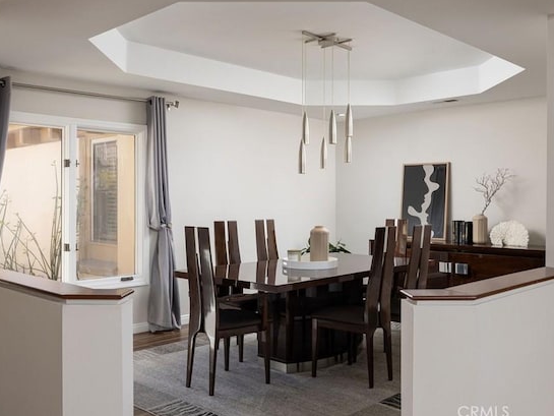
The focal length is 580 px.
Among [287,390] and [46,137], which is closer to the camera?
[287,390]

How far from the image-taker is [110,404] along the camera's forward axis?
2.57 metres

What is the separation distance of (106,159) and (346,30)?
8.58 ft

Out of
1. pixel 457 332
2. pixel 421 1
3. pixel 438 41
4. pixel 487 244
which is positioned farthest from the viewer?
pixel 487 244

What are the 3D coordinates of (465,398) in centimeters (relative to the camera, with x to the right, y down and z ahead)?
(82, 83, 254)

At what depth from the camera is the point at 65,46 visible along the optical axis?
4.09 meters

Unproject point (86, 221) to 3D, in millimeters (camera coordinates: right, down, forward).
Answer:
(-1818, 126, 5485)

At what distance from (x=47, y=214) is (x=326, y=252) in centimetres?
255

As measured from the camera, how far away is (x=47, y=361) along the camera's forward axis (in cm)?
262

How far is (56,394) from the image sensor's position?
256 cm

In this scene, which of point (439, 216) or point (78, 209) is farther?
point (439, 216)

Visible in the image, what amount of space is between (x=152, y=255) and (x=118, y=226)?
18.0 inches

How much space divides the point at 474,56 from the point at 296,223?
3.04m

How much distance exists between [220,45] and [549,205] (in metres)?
3.07

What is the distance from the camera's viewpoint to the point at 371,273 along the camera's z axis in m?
4.15

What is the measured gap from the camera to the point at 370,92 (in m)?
6.55

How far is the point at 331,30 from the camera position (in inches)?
183

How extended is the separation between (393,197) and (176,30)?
12.4ft

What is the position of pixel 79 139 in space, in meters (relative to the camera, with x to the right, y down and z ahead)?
(-1.86, -0.64, 5.41)

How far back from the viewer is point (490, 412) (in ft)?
8.64

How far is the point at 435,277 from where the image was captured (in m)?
5.74

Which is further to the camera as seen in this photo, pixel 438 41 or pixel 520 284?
pixel 438 41

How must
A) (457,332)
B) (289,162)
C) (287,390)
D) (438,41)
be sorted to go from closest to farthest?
(457,332)
(287,390)
(438,41)
(289,162)
